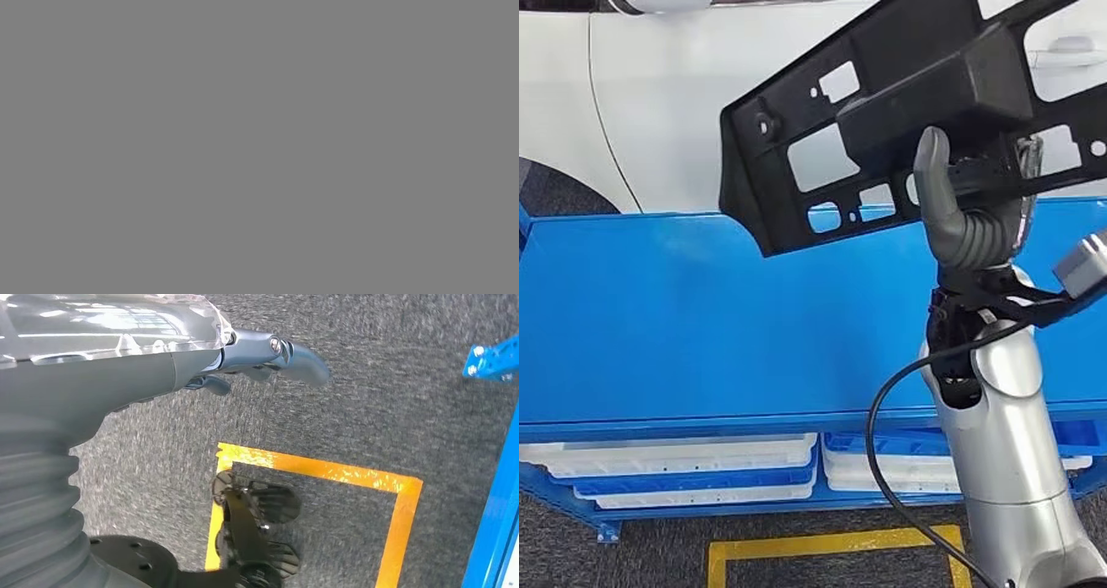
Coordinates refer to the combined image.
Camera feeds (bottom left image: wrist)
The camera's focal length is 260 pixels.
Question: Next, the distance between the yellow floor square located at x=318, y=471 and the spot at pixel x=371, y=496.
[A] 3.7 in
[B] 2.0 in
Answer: A

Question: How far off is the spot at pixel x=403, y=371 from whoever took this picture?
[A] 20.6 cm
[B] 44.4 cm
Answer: B

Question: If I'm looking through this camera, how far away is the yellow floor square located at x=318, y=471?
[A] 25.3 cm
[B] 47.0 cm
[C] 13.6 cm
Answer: B

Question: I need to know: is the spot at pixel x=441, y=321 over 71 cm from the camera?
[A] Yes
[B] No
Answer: B

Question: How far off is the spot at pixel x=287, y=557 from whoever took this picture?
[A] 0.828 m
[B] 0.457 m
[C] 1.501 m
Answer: B

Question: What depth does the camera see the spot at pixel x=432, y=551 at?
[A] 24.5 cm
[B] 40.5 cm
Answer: B

